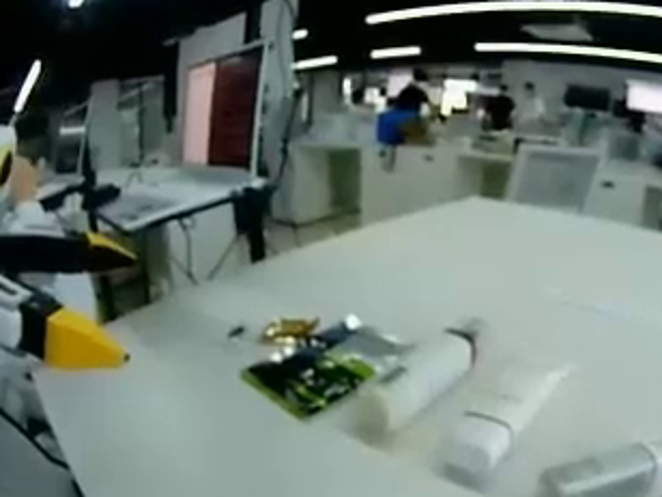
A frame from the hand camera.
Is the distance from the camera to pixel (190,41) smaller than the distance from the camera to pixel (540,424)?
no
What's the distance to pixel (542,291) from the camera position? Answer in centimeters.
59.0 centimeters
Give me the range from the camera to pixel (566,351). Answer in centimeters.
42.6 centimeters
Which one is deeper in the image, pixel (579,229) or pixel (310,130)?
pixel (310,130)
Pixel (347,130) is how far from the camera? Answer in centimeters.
364.6 centimeters
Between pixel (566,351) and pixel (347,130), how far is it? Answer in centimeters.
339.6 centimeters
